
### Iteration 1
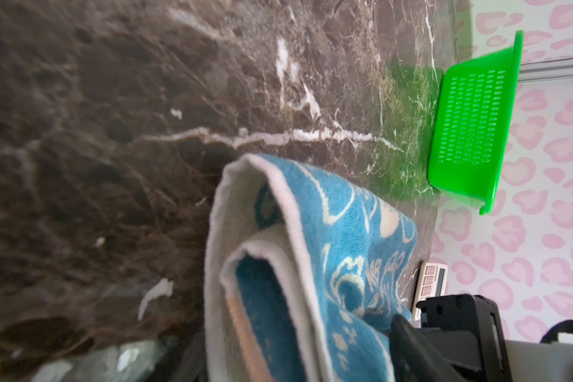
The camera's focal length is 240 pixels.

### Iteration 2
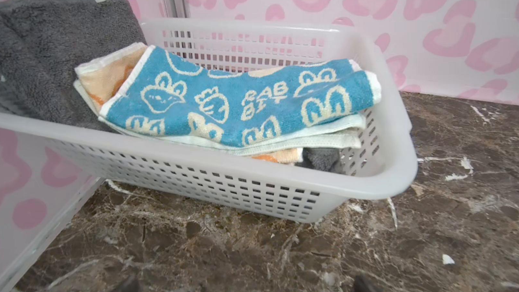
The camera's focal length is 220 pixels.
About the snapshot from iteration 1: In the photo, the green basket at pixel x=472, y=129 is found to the right of the gripper.
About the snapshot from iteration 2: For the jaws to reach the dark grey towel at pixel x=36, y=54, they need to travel 18.2cm to the left, 8.2cm up and 15.3cm forward.
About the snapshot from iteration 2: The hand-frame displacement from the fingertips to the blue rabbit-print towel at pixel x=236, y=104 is 0.5cm to the left, 3.1cm up and 19.3cm forward.
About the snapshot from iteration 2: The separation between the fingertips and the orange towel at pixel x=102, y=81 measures 22.1cm.
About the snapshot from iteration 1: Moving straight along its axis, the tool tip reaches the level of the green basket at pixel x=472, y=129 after 30.3cm.
